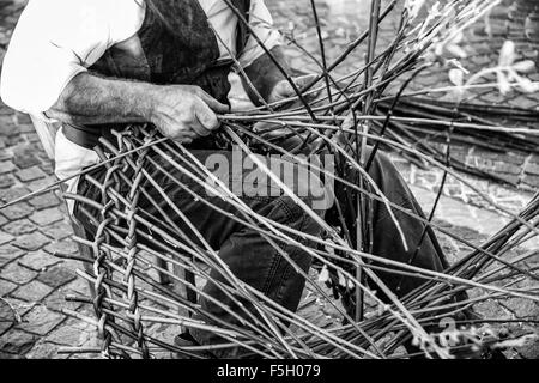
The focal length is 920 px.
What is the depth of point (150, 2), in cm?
172.5
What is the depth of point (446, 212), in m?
2.56
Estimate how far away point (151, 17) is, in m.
1.74
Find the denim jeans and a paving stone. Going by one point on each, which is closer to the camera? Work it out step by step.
Denim jeans: pixel (290, 214), depth ≈ 169.4 cm
Paving stone: pixel (71, 334), depth ≈ 214.1 cm
Comparison: 169.4 < 214.1
Closer: denim jeans
